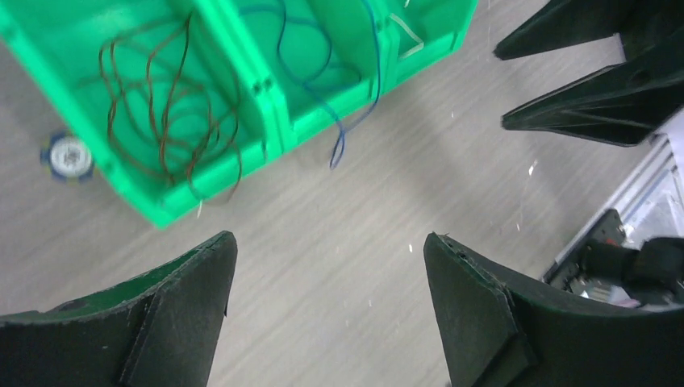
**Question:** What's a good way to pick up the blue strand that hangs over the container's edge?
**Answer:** Pinch the loose end hanging over the rim and lift it slowly so it doesn't snag.

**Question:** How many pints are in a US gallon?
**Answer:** Eight pints.

**Question:** Which one is more in the foreground, the spot at pixel (x=271, y=349) or the bin near (x=266, y=100)? Answer in a sentence.
**Answer:** Comparing how far the spot at pixel (x=271, y=349) and the bin near (x=266, y=100) are from the camera, the nearer is the bin near (x=266, y=100).

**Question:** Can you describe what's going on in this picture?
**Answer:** A camera looks down on a greyish tabletop with a green, divided container holding loose reddish and blue strands. Dark gripper fingers reach in from the bottom edge, and more black pointed fingers appear at the upper right. A small round object with a white centre sits on the table at the left.

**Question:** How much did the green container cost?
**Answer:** The photo can't show that.

